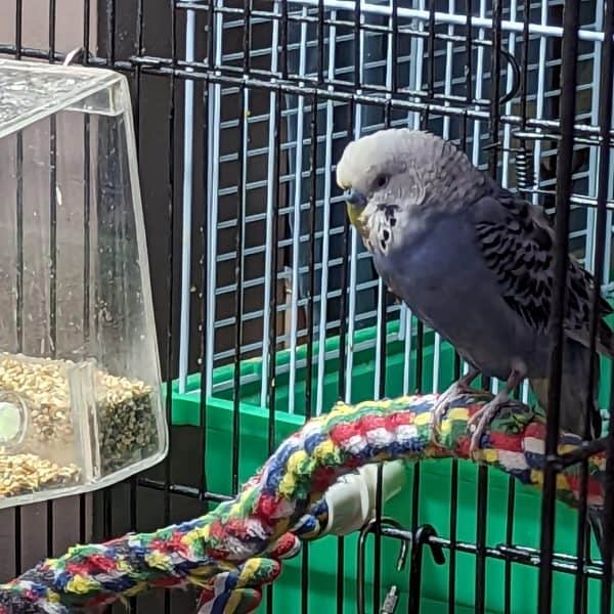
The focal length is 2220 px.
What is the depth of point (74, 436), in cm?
69.6
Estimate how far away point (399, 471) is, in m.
0.833
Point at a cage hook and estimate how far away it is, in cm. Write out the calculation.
Position in the image: (512, 67)
Edges: (491, 41), (516, 94)
Size in the image = √((516 − 491)² + (94 − 41)²) = 59 px
Real size ≈ 2.0 cm
Depth = focal length × real size ÷ size in the image = 2220 × 2.0 ÷ 59 = 75.3 cm
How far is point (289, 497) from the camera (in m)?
0.671
